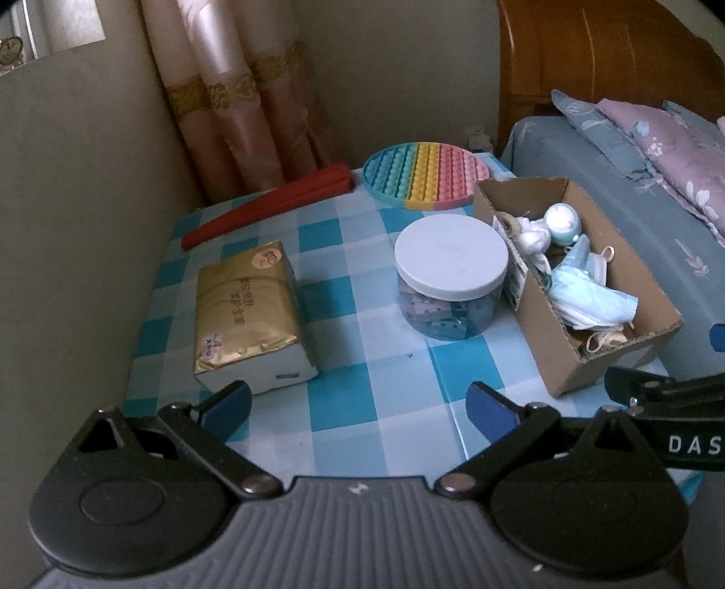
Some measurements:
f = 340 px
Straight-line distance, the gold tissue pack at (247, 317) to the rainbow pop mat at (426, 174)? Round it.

around 34 cm

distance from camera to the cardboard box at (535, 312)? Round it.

around 25 cm

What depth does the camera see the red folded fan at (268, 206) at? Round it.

around 46 cm

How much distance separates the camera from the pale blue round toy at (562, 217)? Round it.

around 29 cm

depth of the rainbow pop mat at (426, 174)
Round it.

around 46 cm

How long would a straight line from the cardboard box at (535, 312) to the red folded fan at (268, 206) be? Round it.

around 37 cm

